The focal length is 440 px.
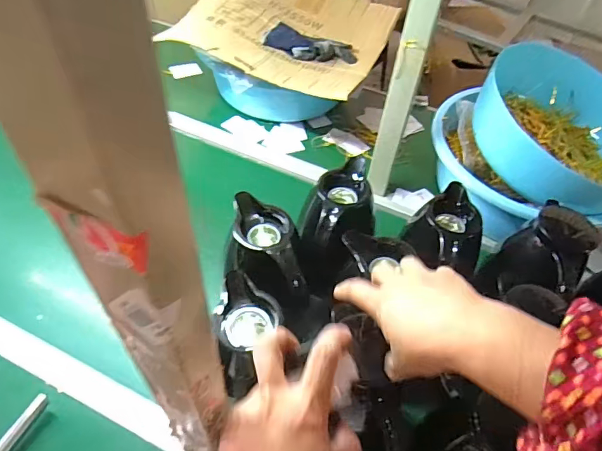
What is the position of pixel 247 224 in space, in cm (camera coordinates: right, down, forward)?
(-7.2, -0.1, 59.8)

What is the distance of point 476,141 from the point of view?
779 mm

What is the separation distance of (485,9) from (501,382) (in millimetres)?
2582

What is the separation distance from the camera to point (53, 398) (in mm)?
596

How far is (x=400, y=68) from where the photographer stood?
688 millimetres

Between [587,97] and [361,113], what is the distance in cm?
46.0

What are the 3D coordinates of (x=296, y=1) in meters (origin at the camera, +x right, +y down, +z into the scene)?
(-0.011, -0.538, 1.066)

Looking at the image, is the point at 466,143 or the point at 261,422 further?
the point at 466,143

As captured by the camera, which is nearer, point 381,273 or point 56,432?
point 381,273

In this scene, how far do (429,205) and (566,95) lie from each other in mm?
472

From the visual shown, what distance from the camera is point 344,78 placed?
0.87 metres

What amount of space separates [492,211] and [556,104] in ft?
1.05

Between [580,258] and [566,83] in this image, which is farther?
[566,83]

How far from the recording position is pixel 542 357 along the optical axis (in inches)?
10.81

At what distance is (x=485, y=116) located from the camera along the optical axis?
2.442 feet

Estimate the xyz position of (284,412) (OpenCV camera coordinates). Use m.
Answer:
(-0.011, 0.126, 0.298)

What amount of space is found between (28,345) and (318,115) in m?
0.74

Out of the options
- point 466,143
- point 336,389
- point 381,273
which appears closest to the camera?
point 336,389

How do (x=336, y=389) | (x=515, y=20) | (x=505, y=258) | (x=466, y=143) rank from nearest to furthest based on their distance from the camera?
(x=336, y=389), (x=505, y=258), (x=466, y=143), (x=515, y=20)

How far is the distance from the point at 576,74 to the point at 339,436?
85.1 cm

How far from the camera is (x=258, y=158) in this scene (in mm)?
953

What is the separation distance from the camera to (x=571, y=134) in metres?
0.86

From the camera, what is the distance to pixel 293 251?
1.831 ft
